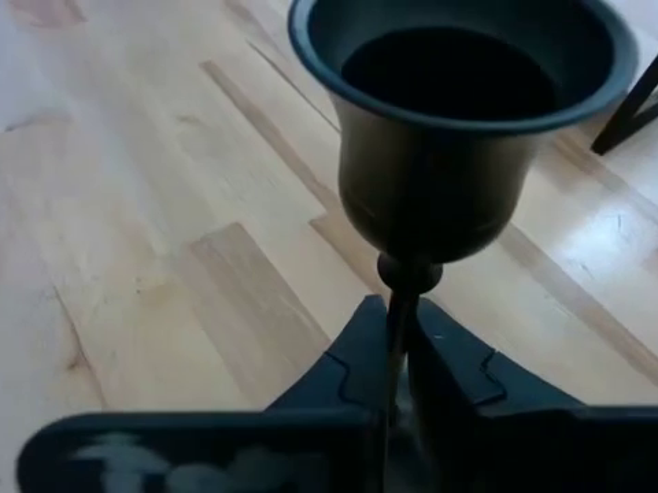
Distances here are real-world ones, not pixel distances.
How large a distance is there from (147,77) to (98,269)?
150mm

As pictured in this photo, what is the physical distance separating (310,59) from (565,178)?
0.272 meters

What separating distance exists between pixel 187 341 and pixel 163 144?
12.8 centimetres

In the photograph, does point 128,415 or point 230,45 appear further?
point 230,45

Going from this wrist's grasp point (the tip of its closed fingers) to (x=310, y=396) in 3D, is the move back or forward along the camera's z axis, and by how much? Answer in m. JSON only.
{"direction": "back", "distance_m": 0.046}

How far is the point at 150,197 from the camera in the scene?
246 millimetres

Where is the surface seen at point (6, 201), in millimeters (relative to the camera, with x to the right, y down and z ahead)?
(-163, -23, 237)

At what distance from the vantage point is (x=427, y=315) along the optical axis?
9.1 cm

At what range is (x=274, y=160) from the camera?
0.270 meters

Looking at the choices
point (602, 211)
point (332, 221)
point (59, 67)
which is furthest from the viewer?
point (59, 67)

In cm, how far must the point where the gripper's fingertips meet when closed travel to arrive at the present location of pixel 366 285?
11.7

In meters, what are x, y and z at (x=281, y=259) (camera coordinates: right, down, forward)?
(-0.024, 0.007, 0.231)

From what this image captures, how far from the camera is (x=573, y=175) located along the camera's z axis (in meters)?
0.287

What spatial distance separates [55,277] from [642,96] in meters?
0.345

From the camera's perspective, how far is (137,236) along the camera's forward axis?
0.232 metres

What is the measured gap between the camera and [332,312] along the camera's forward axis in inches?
8.48

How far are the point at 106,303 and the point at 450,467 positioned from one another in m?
0.185

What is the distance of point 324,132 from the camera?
0.946 feet

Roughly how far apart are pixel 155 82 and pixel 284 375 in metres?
0.217

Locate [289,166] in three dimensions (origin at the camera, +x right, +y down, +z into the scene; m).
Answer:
(-0.023, -0.048, 0.269)

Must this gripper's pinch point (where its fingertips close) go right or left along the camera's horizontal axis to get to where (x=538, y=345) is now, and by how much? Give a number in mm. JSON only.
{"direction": "right", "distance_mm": 85}

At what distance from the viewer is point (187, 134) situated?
276 millimetres

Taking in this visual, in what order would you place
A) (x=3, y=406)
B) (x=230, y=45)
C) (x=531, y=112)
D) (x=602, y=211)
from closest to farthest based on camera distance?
(x=531, y=112) → (x=3, y=406) → (x=602, y=211) → (x=230, y=45)

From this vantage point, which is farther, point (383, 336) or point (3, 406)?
point (3, 406)

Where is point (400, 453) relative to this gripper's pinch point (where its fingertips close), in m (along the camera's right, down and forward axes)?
(0.010, 0.063, 0.065)

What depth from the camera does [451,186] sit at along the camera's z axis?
0.225 feet
